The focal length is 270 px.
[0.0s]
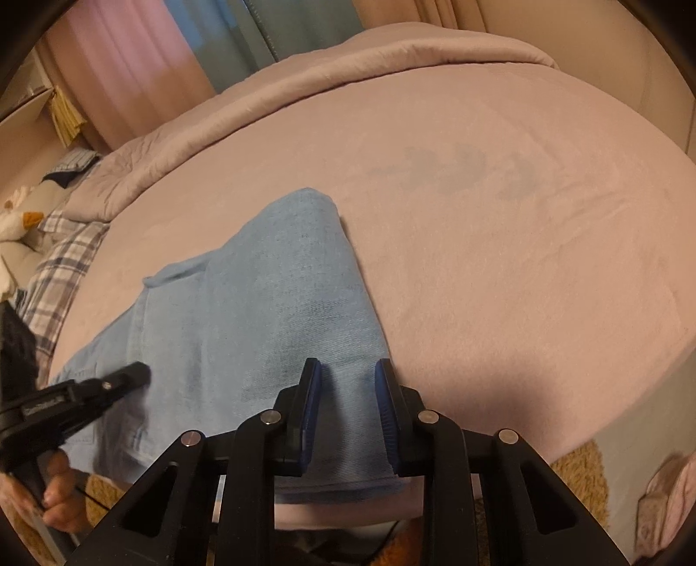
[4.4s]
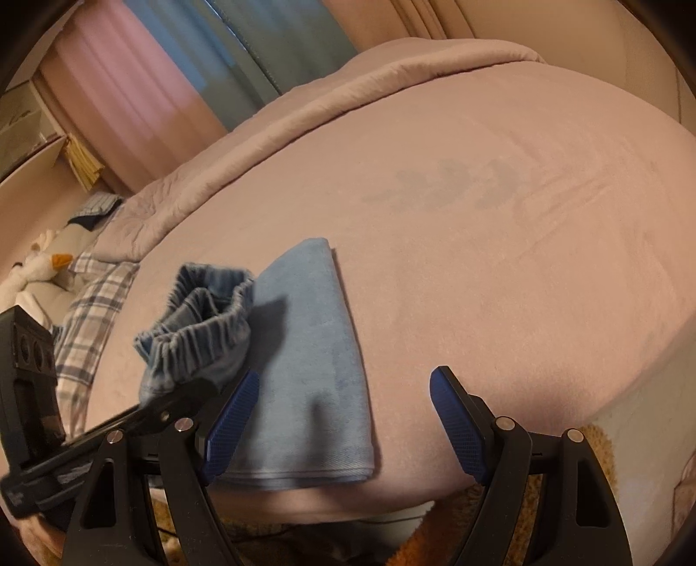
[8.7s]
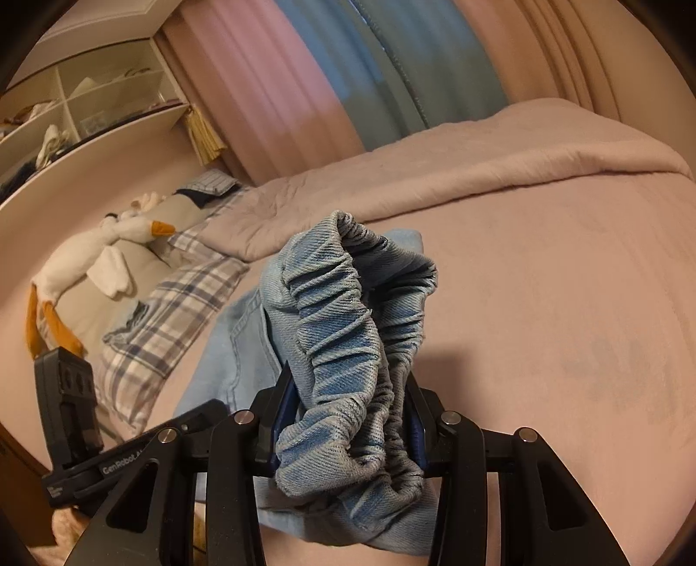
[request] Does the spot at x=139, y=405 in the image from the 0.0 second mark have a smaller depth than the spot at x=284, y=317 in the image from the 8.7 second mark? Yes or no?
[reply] no
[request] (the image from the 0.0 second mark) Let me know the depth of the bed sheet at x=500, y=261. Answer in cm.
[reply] 13.9
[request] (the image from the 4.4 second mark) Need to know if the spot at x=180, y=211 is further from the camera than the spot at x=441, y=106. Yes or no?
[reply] yes
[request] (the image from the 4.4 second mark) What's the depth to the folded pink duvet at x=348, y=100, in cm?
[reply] 50.8
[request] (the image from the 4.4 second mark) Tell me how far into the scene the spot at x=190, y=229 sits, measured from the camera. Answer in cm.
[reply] 57.7
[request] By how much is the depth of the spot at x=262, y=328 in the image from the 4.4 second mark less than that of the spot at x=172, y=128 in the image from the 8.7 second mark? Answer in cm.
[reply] 95.3
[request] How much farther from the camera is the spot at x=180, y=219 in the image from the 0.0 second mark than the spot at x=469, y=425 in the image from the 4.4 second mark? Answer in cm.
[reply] 26.4
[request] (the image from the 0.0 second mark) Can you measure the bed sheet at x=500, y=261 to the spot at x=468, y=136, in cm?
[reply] 16.8
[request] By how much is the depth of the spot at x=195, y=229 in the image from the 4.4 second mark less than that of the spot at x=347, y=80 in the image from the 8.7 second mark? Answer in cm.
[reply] 47.8
